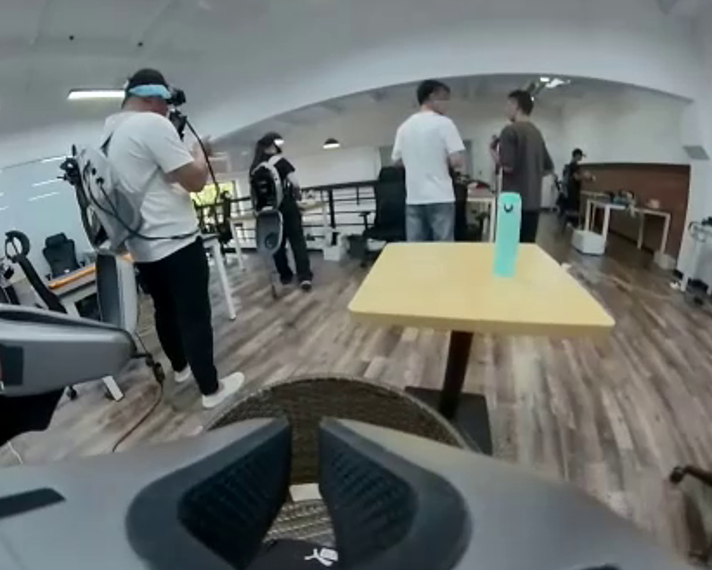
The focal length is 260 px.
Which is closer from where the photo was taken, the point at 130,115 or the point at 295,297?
the point at 130,115

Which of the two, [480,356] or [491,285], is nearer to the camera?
[491,285]

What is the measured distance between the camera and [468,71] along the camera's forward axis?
2412 mm

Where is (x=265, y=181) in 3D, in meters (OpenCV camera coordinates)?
(-0.798, -0.966, 2.199)

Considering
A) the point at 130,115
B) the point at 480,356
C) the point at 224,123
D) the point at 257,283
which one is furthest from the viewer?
the point at 224,123

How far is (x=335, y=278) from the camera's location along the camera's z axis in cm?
286.9

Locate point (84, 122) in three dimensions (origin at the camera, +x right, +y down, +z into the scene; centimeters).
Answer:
(-409.5, -268.0, 232.2)

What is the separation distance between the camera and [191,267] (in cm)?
95.4

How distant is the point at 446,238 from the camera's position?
6.439 feet

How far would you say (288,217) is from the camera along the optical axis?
2.436 metres

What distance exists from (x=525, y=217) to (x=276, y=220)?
2.060m

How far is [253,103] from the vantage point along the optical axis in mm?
3192

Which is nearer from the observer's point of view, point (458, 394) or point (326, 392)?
point (326, 392)

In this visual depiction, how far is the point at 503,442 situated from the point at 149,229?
1.701 metres

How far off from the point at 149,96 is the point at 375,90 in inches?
113.36

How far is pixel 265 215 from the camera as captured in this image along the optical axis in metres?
2.324

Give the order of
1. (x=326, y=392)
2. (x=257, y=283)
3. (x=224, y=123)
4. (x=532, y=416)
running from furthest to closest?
1. (x=224, y=123)
2. (x=257, y=283)
3. (x=532, y=416)
4. (x=326, y=392)

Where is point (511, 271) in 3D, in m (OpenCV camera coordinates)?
(0.436, -0.039, 0.701)

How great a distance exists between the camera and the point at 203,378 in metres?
1.092

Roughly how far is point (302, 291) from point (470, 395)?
1.821m

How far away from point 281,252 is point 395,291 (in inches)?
88.14

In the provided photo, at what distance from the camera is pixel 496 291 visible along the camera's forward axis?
65.7cm

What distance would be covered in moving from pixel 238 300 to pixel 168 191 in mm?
1815
